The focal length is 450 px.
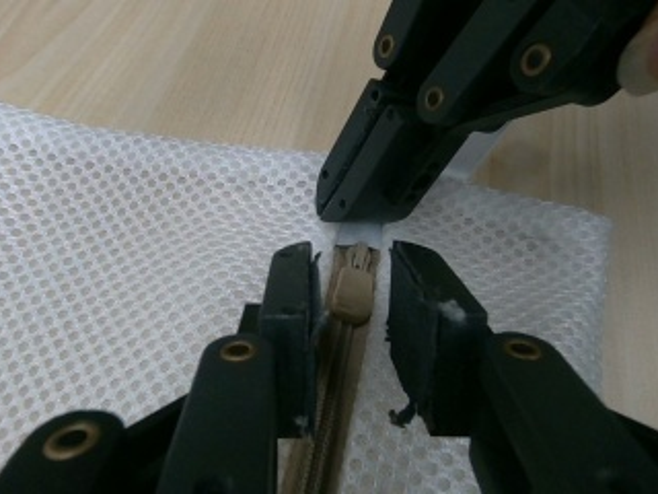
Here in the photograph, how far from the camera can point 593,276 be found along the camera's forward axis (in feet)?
0.413

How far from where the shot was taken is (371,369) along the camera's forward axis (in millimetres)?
115

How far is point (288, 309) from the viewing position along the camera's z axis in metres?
0.072

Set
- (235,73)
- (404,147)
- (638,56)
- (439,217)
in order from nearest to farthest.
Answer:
(638,56), (404,147), (439,217), (235,73)

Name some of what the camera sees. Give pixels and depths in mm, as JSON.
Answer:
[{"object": "tan zipper track", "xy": [332, 410], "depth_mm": 111}, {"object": "bag", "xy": [358, 235], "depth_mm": 126}]

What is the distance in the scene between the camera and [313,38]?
0.595 ft

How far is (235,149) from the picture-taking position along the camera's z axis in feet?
0.466

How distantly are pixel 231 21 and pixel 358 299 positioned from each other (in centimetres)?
13.5

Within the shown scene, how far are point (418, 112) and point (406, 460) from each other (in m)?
0.078

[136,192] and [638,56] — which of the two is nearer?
[638,56]

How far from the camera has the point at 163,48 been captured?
0.173 meters

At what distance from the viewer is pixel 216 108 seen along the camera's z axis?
0.161m

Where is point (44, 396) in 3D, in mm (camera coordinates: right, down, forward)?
(-71, 37, 108)

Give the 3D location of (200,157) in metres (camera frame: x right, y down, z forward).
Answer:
(-0.041, -0.028, 0.141)

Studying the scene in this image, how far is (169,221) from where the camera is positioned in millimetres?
132

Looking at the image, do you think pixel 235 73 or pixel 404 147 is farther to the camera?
pixel 235 73

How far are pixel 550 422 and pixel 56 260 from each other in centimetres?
12.7

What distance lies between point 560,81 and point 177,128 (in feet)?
0.401
